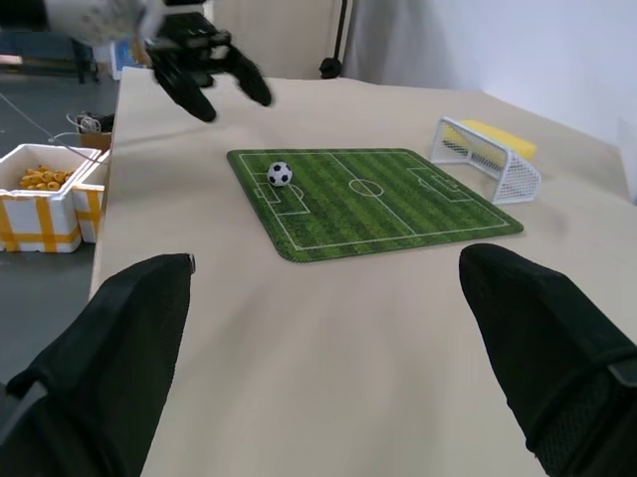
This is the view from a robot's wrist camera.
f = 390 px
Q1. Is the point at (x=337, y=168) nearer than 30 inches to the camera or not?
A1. yes

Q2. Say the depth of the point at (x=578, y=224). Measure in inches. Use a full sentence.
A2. From the lens, the point at (x=578, y=224) is about 14.9 inches away.

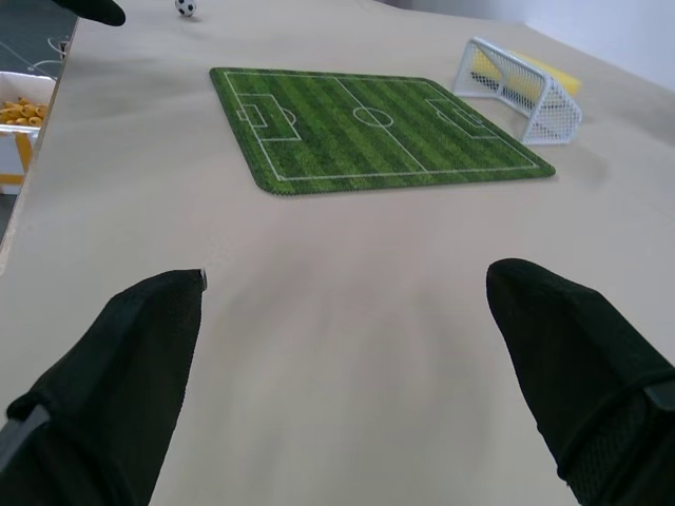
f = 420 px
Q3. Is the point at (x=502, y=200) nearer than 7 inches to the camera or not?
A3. no

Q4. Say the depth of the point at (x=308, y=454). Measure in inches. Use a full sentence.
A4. From the lens, the point at (x=308, y=454) is about 5.0 inches away.

